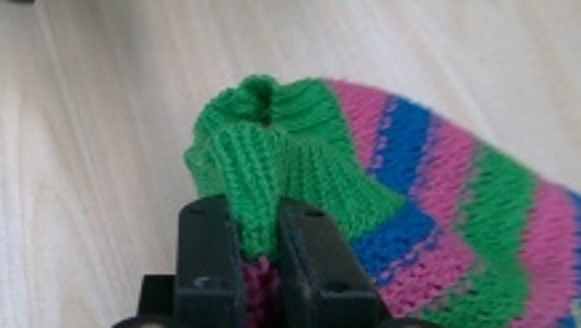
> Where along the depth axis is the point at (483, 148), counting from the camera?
That's 7.3 inches.
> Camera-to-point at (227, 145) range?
Roughly 4.9 inches.
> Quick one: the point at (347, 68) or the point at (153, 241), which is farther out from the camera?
The point at (347, 68) is the more distant one.
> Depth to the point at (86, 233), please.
Close to 7.6 inches.
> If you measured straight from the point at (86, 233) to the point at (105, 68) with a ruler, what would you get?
Approximately 2.7 inches.
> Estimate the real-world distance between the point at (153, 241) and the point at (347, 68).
About 4.0 inches, straight-line.
